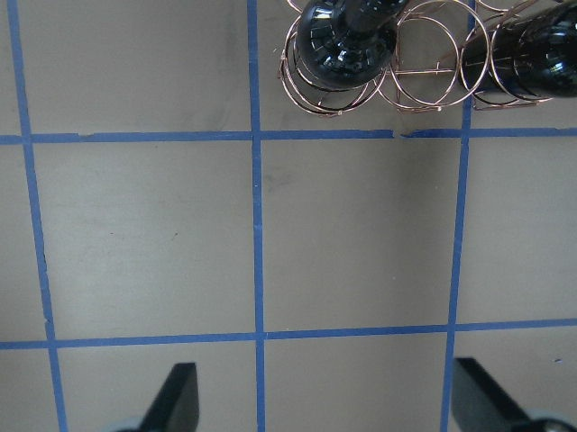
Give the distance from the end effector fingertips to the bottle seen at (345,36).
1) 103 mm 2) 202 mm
2) 202 mm
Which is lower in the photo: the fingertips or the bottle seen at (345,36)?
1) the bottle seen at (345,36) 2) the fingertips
2) the fingertips
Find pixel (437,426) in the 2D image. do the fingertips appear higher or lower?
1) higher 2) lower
1) higher
